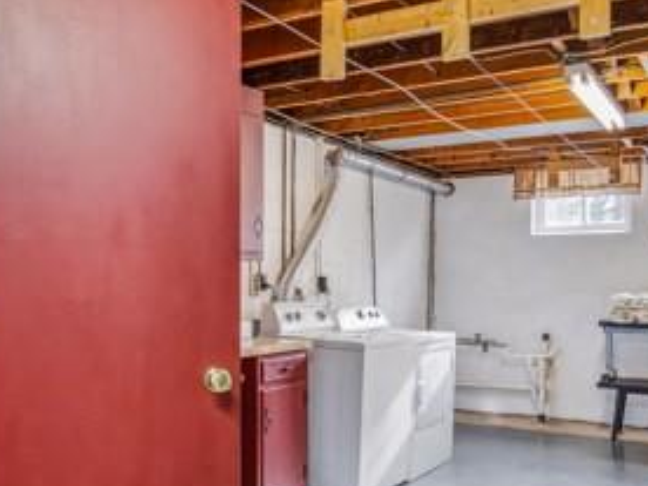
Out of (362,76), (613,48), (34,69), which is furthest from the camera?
(362,76)

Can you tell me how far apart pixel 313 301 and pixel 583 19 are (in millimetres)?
2897

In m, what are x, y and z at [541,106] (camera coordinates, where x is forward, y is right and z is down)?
(5.02, 1.45, -0.90)

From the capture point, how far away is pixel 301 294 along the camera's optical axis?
5.12 metres

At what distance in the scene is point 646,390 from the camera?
5813 mm

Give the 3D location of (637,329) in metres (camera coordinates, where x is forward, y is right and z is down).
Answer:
(6.20, 2.61, 0.74)

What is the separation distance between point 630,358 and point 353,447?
359 cm

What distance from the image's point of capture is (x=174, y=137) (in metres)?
1.99

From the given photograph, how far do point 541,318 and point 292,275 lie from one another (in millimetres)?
3083

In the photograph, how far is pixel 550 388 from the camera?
6.93 m

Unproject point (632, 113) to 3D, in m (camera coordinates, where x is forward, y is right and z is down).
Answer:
(4.97, 2.04, -0.85)

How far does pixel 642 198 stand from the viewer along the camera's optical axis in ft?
22.1

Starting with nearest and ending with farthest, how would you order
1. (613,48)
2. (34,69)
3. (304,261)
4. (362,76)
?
(34,69)
(613,48)
(362,76)
(304,261)

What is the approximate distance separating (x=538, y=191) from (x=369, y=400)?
3.46 metres

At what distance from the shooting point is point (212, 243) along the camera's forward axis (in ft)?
6.66

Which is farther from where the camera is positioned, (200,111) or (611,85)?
(611,85)

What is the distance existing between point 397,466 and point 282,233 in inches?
68.4

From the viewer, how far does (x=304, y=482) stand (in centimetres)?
411

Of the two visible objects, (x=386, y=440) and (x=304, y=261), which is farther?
(x=304, y=261)

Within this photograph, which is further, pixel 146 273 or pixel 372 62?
pixel 372 62

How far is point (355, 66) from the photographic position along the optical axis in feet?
13.0

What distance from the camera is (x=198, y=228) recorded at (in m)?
2.01

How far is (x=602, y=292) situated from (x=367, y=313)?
9.13 ft
